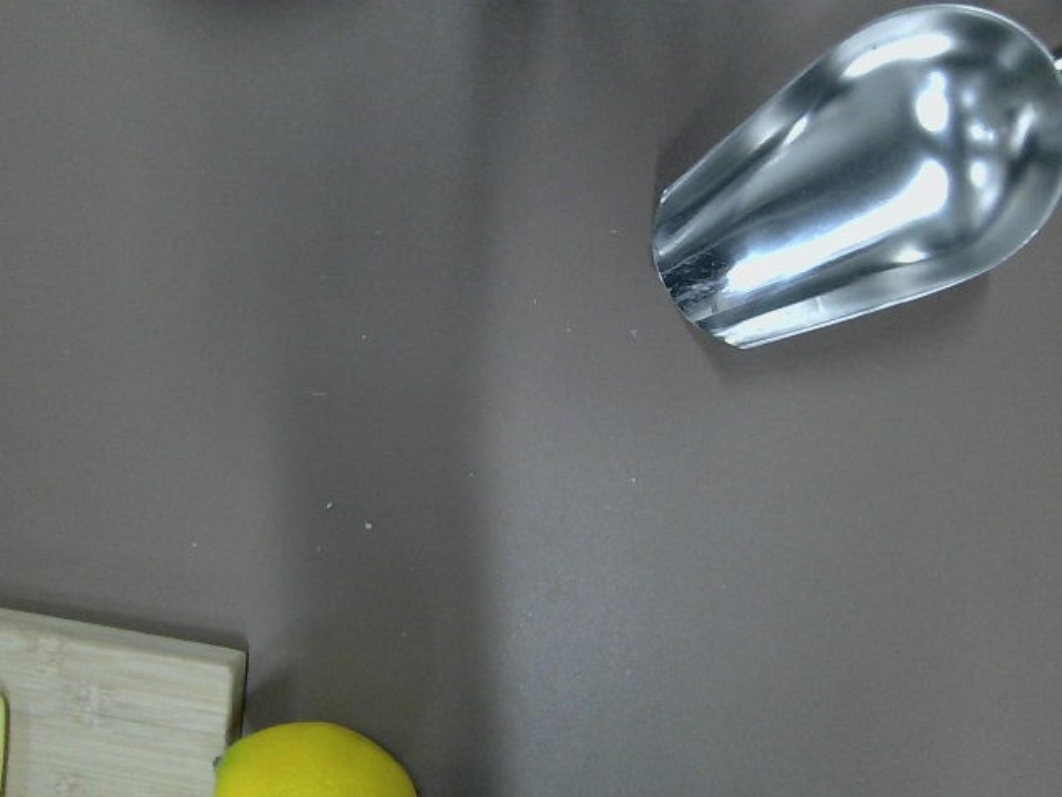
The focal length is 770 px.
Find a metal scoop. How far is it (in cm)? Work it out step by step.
Position in the image: (898, 170)
Edges: (797, 78), (937, 290)
Size in pixels = √((937 − 797)² + (290 − 78)²) = 254 px
True size ≈ 9.4 cm
Depth = focal length × true size ÷ size in pixels = 770 × 9.4 ÷ 254 = 28.5 cm
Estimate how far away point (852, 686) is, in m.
0.338
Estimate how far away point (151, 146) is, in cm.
32.7
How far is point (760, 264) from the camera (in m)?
0.301
